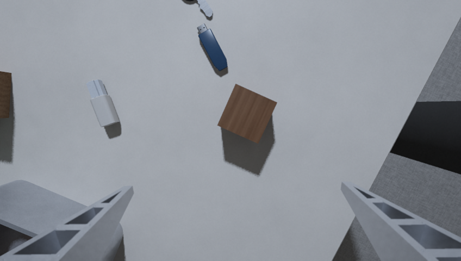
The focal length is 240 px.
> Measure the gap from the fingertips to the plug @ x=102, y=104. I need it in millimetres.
164 millimetres
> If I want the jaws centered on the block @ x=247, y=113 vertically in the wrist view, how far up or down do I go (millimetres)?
Up: 12 millimetres
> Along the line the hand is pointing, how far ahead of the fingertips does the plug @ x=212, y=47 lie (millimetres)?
129 millimetres
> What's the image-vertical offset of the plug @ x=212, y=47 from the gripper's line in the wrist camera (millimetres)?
Up: 61 millimetres
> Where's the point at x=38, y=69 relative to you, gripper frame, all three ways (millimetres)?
Left: 186 millimetres, up: 42 millimetres, forward: 134 millimetres
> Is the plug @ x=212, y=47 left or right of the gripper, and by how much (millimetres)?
Left: 20 millimetres
